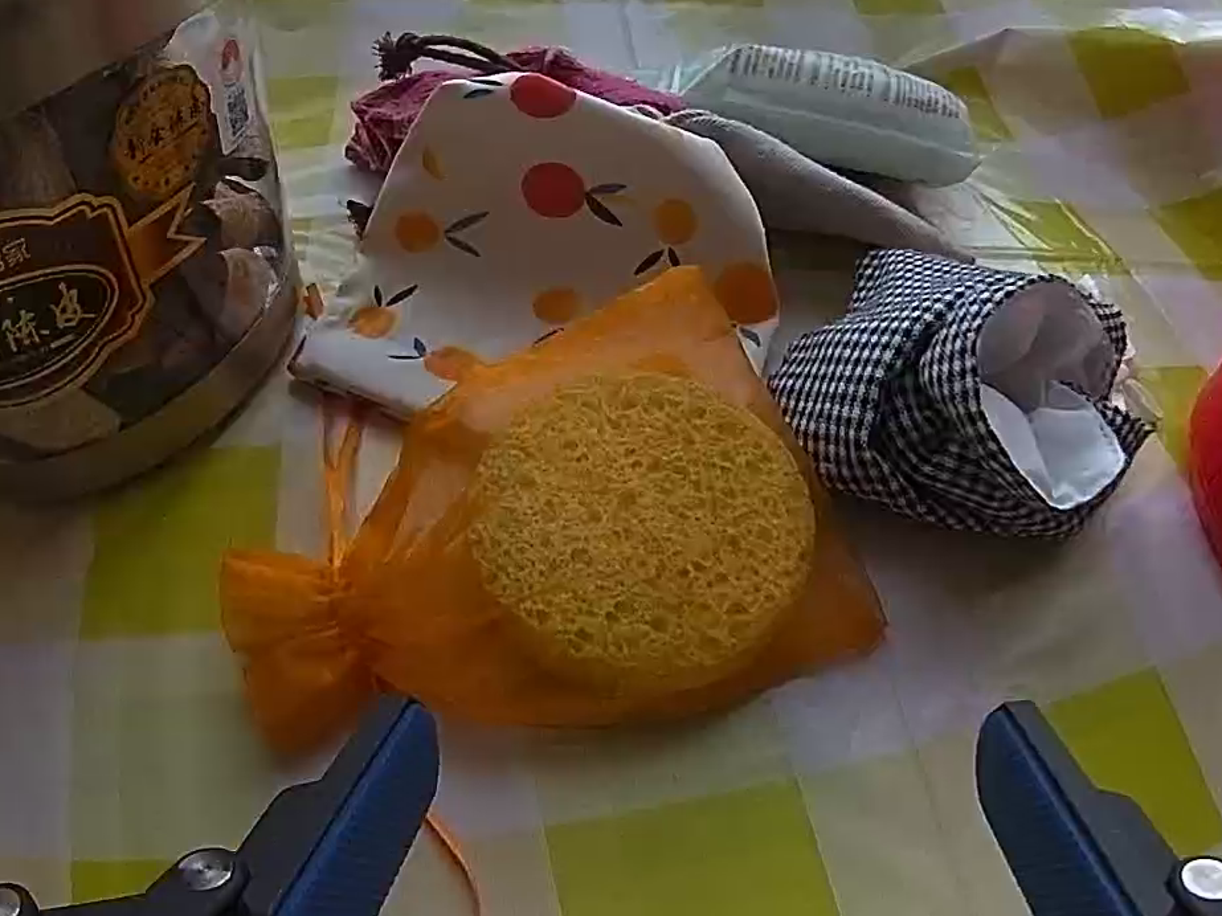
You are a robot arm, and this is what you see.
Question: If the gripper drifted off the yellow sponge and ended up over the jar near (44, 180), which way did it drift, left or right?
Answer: Left

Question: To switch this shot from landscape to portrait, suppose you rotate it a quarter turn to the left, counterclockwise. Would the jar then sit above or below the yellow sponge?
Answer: Below

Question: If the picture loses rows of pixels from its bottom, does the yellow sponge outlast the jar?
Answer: No

